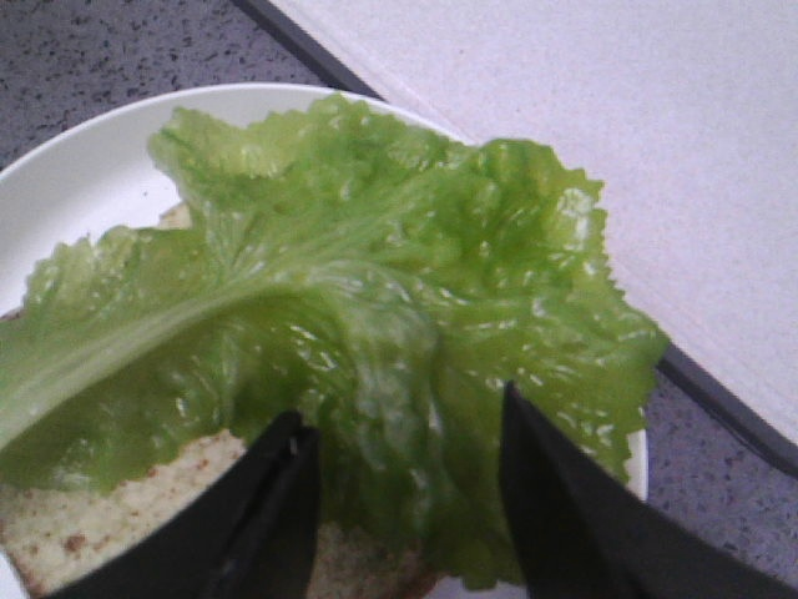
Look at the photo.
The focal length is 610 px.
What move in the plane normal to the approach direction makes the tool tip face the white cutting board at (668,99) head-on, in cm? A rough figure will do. right: 9 and up: 6
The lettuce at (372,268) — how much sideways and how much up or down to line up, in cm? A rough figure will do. left: 1 and up: 3
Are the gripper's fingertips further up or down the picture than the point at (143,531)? up
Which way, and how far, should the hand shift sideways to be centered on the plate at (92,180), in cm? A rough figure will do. left: 9
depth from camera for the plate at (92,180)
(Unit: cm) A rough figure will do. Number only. 17
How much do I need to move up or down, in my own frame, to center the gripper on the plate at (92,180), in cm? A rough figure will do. up: 4
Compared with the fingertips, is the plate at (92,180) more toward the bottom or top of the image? top
